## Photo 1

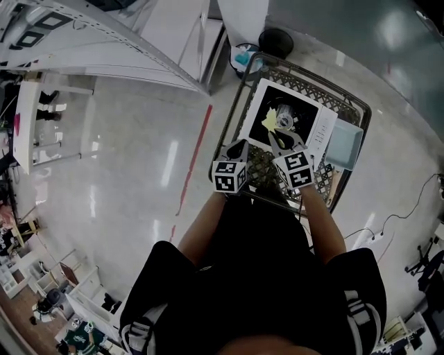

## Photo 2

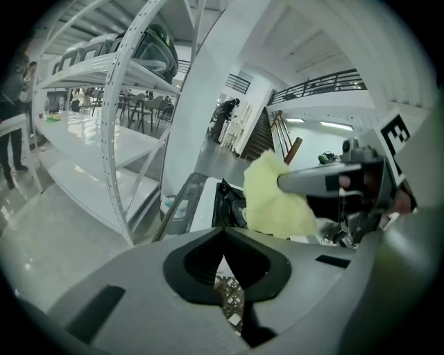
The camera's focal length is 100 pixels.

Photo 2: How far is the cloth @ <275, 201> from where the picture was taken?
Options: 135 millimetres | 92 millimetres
135 millimetres
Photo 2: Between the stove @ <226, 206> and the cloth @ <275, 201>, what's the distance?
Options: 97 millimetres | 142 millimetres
142 millimetres
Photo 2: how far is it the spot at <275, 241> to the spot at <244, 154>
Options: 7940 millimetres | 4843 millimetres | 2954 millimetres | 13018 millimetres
2954 millimetres
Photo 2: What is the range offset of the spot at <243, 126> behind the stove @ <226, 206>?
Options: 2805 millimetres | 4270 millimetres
2805 millimetres
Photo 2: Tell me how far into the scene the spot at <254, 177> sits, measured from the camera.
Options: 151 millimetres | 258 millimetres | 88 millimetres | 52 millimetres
151 millimetres
